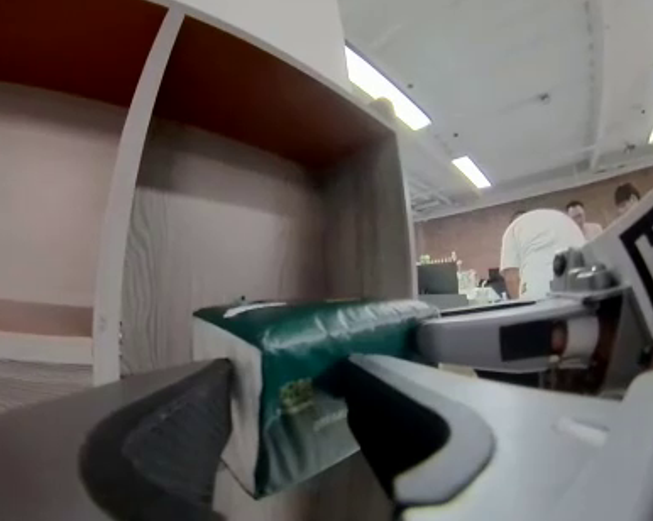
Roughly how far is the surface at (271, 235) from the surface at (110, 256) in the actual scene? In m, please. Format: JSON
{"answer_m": 0.218}
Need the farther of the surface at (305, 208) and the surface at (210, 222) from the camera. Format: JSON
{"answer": "surface at (305, 208)"}
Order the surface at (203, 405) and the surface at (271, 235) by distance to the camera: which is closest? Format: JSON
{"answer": "surface at (203, 405)"}
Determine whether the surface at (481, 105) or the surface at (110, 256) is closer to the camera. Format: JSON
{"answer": "surface at (110, 256)"}
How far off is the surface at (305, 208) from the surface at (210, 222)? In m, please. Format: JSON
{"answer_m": 0.136}
